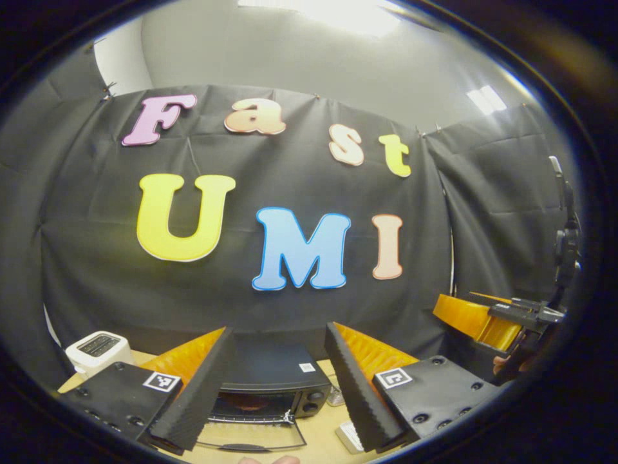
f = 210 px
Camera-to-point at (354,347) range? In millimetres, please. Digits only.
109
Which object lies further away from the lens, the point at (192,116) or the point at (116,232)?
point at (192,116)
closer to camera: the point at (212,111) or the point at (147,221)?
point at (147,221)
